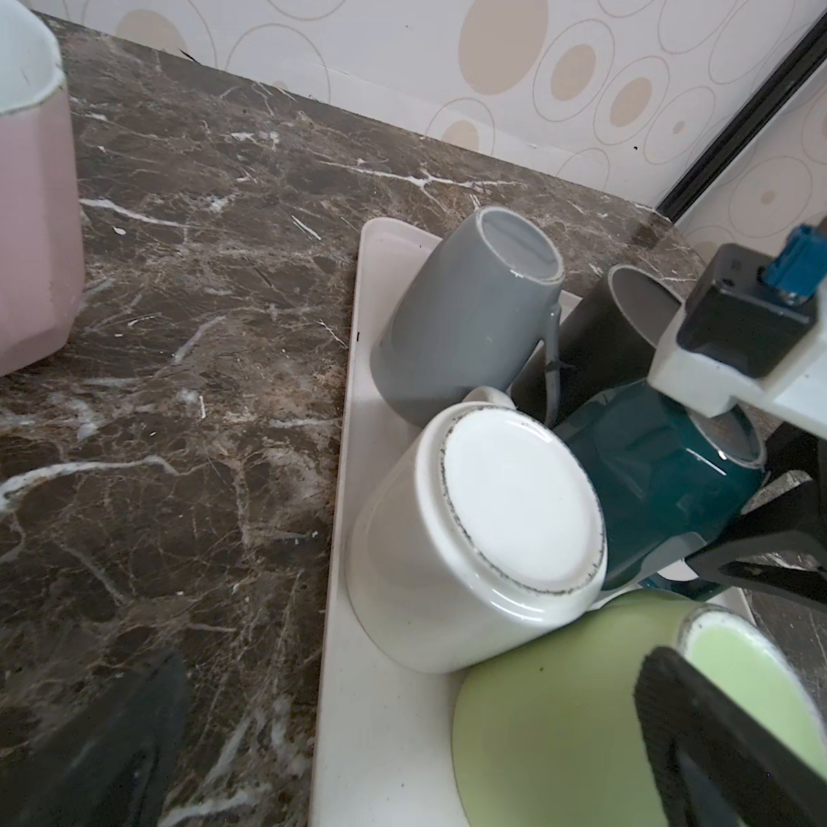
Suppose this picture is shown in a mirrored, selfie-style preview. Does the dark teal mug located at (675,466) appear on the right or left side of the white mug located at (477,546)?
Left.
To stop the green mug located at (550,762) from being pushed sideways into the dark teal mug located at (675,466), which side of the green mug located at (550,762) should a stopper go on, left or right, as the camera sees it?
Right.
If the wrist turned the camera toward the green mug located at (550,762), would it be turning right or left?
Right.
